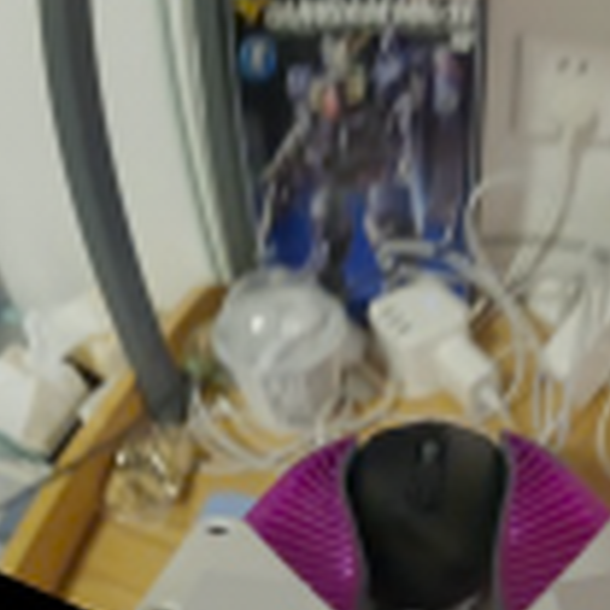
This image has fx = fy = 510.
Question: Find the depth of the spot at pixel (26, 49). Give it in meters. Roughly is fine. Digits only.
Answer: 0.52

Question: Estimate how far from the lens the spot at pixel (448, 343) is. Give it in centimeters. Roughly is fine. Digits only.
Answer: 37

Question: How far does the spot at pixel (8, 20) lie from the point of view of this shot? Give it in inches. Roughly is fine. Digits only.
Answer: 20

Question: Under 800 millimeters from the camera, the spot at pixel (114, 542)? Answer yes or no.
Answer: Yes.

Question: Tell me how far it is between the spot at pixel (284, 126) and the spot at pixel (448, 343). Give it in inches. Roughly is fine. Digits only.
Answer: 8

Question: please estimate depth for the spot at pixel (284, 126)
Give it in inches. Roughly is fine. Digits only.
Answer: 15

